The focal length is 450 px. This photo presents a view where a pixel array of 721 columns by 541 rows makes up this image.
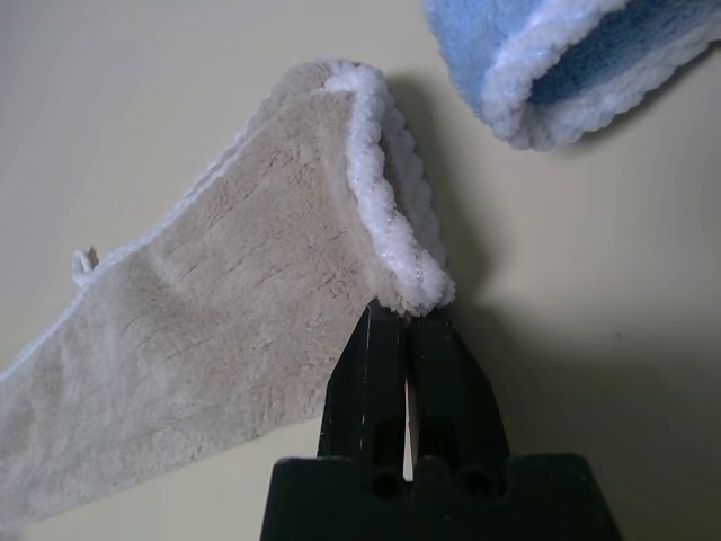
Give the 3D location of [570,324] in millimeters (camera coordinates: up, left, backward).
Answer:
(-13, -55, -111)

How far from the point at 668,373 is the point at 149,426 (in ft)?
0.60

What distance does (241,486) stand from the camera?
0.16 m

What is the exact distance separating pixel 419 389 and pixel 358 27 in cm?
16.4

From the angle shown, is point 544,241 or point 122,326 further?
point 122,326

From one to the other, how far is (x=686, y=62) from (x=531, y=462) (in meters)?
0.10

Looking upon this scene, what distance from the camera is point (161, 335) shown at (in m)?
0.18

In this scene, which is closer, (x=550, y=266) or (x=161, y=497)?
(x=550, y=266)

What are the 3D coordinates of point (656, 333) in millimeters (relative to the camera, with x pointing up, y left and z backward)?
(-14, -68, -99)

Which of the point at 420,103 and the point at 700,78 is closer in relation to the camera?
the point at 700,78

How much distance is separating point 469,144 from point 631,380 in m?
0.08

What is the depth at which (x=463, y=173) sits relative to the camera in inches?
5.57

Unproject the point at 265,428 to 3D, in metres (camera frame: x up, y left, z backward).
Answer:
(-0.053, 0.030, -0.151)

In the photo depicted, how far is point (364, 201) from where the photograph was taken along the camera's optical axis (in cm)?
12.3

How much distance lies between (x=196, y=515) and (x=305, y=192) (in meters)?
0.14

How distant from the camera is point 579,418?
10.5 centimetres

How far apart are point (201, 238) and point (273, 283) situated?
0.145 ft

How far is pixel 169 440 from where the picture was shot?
176 millimetres

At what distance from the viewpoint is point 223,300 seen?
16.9cm

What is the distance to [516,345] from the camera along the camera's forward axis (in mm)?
119

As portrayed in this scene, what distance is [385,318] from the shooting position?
0.11 metres
